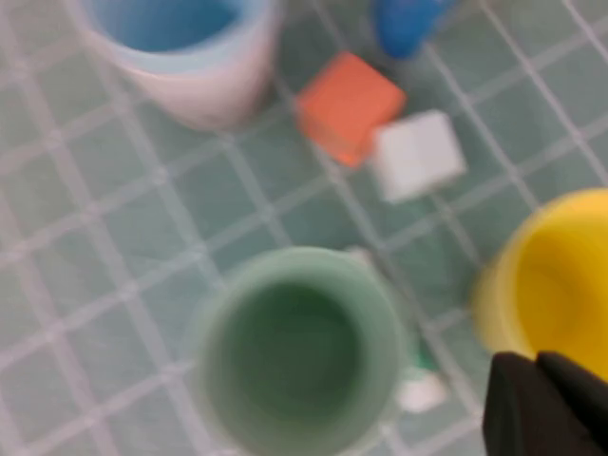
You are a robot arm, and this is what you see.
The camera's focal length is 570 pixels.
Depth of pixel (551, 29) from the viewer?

32.5 centimetres

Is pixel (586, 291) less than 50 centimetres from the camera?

yes

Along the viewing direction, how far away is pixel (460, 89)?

31.9 centimetres

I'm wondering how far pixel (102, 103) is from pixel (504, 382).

27.8 centimetres

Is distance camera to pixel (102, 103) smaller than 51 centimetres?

yes

